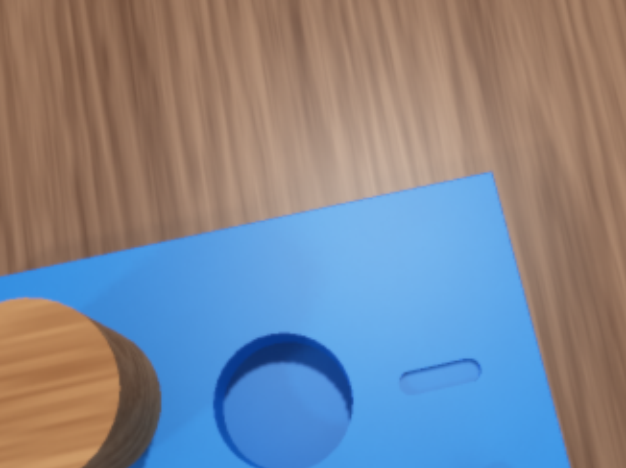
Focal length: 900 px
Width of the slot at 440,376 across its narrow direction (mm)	8 mm
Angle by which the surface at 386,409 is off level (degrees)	0 degrees
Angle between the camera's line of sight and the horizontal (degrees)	76 degrees
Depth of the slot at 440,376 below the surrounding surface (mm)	3 mm
